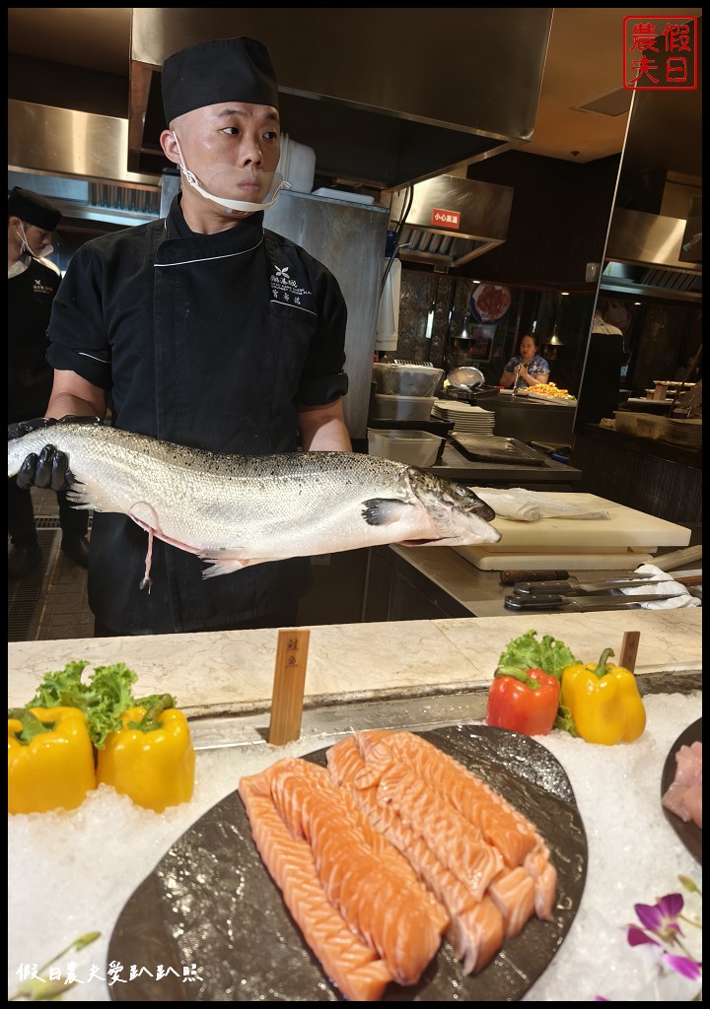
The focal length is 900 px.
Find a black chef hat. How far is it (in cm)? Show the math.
Position in the image: (218, 76)
Opposite edges: (162, 84), (273, 67)
Size in pixels = sqrt((273 - 162)**2 + (84 - 67)**2) = 112 px
True size ~ 16.7 cm
Depth = focal length * true size / size in pixels = 900 * 16.7 / 112 = 134.2 cm
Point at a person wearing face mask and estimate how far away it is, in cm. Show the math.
Position in the image: (202, 343)
Opposite edges: (177, 630), (226, 40)
Size in pixels = sqrt((226 - 177)**2 + (630 - 40)**2) = 592 px
True size ~ 94.9 cm
Depth = focal length * true size / size in pixels = 900 * 94.9 / 592 = 144.3 cm
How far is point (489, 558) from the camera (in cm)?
196.5
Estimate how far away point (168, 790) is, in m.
1.09
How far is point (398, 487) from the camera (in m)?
1.36
